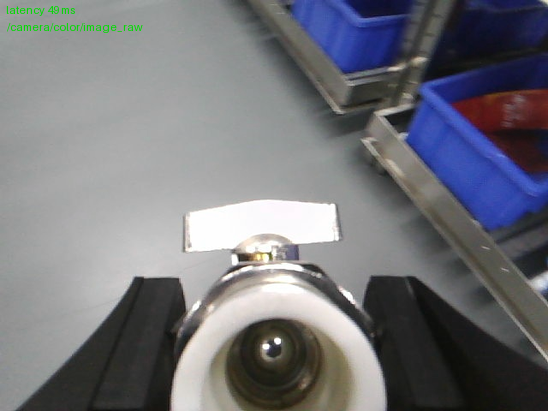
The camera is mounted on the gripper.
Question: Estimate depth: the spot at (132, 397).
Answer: 0.08m

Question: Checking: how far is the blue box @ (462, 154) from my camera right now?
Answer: 1.05m

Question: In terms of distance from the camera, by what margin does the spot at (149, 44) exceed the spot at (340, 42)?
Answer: 0.53m

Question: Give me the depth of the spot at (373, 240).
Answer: 1.32m

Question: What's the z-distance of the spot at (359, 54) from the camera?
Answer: 1.33m

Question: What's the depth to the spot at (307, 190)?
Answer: 1.41m

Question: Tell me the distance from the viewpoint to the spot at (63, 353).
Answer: 1.07m

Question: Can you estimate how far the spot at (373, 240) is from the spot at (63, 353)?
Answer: 0.91m

